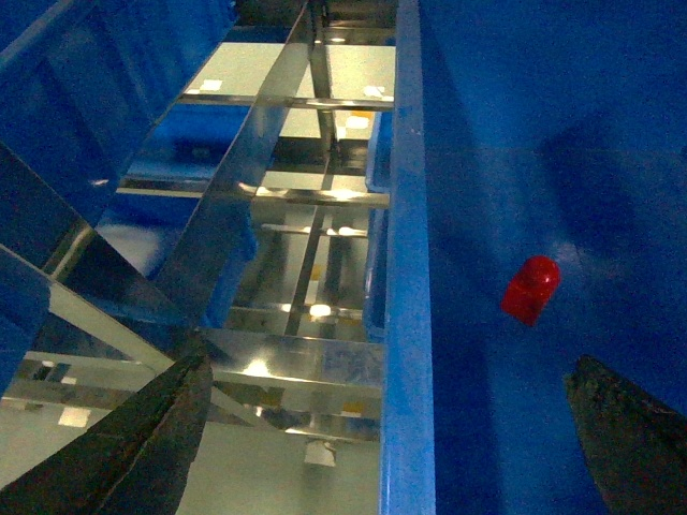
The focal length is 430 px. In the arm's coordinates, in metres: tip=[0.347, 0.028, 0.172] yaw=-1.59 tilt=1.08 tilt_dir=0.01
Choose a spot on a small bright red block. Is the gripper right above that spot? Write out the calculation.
Small bright red block: at (535, 283)
Spot straight below the gripper: (388, 421)
Error right in the image ≈ 0.117 m
Error up in the image ≈ 0.130 m
Image right, in the arm's axes = (cos(yaw), sin(yaw)) = (cos(-1.59), sin(-1.59)) = (-0.019, -1.000)
Image up, in the arm's axes = (-sin(yaw), cos(yaw)) = (1.000, -0.019)
Move = error right × image right + error up × image up = 0.117 × (-0.019, -1.000) + 0.130 × (1.000, -0.019) = (0.128, -0.119) m
Goal = tip + move = (0.347, 0.028) + (0.128, -0.119) = (0.475, -0.091) m
Distance to move = √(0.128² + (-0.119)²) = 0.175 m
Lined up (within 0.02 m)? 0.175 ≥ 0.02, so no
